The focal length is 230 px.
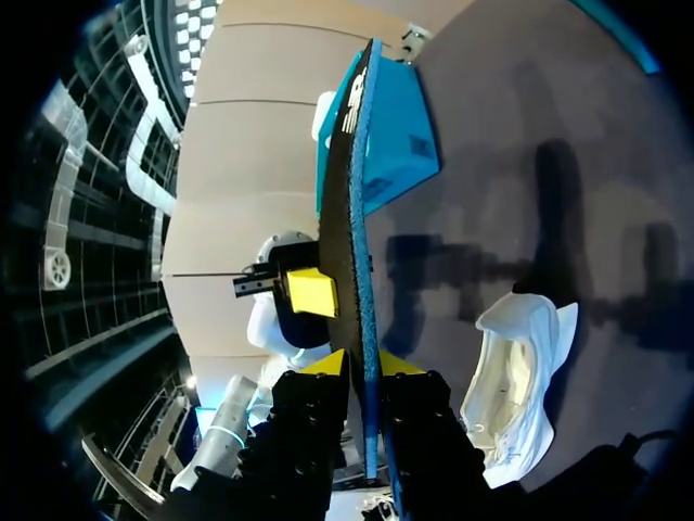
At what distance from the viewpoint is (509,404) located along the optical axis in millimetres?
205

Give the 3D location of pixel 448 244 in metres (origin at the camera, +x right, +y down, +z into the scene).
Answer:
(0.143, -0.037, 0.361)

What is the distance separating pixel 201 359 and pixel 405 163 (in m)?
2.14

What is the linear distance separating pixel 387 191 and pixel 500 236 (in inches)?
10.66

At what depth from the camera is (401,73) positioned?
356 millimetres

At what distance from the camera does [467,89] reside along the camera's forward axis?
266mm

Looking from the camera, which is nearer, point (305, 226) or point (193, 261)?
point (193, 261)

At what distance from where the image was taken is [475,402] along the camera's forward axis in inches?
7.34

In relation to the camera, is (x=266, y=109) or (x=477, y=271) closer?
(x=477, y=271)

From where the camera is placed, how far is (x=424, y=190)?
410mm

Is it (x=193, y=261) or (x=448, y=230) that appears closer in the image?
(x=448, y=230)

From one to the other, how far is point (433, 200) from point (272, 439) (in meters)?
0.41

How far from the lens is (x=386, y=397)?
0.07m

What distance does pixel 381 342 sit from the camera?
596 millimetres

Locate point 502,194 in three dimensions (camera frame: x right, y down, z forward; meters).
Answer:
(0.188, -0.097, 0.254)

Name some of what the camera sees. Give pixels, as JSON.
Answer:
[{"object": "insole", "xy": [352, 163]}]

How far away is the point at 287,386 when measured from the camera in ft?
0.25

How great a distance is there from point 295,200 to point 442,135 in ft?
5.12
